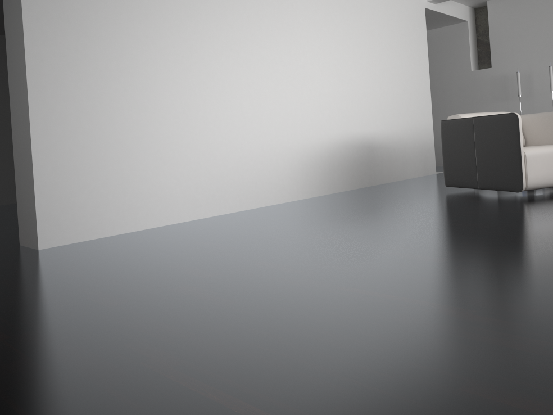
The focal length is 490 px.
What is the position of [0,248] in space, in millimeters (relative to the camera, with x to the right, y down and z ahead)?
(-1770, 258, 3225)

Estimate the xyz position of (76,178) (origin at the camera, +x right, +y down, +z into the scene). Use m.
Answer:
(-1.30, -0.19, 3.20)

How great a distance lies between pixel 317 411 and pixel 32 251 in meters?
2.52

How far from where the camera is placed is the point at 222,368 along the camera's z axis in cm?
127

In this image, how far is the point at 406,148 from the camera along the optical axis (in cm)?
616

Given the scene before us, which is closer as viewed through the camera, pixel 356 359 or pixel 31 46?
pixel 356 359

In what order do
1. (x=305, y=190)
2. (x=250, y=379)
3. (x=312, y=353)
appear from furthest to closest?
(x=305, y=190), (x=312, y=353), (x=250, y=379)

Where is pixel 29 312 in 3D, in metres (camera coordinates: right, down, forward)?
(-0.88, 0.37, 1.82)

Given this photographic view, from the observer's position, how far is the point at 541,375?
3.68 feet

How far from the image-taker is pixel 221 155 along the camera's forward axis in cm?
404

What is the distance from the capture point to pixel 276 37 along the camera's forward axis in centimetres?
445

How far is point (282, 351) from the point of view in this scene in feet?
4.40

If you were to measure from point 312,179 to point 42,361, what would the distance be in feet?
12.1

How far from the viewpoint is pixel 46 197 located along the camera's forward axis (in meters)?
3.07

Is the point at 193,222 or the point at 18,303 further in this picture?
the point at 193,222

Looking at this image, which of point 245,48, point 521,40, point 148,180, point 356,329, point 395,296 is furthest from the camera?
point 521,40

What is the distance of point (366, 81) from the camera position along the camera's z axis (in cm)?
550

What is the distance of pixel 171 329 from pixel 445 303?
86 centimetres

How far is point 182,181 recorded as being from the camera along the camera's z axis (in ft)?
12.4

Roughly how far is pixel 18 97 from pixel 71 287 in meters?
1.58

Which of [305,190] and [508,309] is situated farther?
[305,190]

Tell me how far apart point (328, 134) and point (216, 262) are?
9.62 ft

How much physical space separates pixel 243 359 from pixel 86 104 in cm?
247
